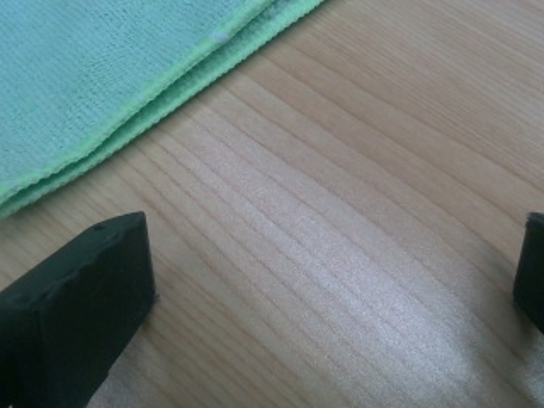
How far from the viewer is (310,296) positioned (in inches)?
3.76

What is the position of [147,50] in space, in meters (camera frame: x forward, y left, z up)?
(0.131, 0.043, 0.053)

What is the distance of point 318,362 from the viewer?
88 mm

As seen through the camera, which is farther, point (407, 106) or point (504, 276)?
point (407, 106)

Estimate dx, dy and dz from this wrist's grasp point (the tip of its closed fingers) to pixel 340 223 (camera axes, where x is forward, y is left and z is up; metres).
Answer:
(-0.008, -0.002, 0.001)

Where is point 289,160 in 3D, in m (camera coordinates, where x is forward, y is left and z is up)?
(0.114, -0.006, 0.013)

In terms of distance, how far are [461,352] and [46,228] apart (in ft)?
0.381

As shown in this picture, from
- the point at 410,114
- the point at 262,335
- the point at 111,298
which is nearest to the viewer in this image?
the point at 111,298

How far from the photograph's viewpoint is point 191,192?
0.111 metres

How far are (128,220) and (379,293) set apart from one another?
0.063 m

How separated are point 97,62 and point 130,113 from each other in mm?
28

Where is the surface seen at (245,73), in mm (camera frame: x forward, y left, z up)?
(131, 9, 46)

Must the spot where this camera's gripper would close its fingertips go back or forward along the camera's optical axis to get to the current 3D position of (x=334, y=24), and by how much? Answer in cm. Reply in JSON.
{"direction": "forward", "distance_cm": 2.8}

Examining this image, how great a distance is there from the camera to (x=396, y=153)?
11.2 cm

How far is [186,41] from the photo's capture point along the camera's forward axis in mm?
130

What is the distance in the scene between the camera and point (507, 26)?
13.4 cm

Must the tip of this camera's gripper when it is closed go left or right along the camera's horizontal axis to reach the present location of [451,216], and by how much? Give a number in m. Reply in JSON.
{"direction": "right", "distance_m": 0.034}

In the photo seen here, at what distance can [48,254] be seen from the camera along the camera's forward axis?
106mm

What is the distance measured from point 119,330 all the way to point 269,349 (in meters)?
0.035

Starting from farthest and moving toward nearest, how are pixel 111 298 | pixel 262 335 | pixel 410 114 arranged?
pixel 410 114 > pixel 262 335 > pixel 111 298

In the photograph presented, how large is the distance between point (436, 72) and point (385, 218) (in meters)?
0.061

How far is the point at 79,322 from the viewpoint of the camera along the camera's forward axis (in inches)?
2.50

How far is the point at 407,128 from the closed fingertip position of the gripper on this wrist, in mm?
41

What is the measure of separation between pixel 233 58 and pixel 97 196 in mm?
65

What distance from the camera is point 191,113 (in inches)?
4.92

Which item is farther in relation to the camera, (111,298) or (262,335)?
(262,335)
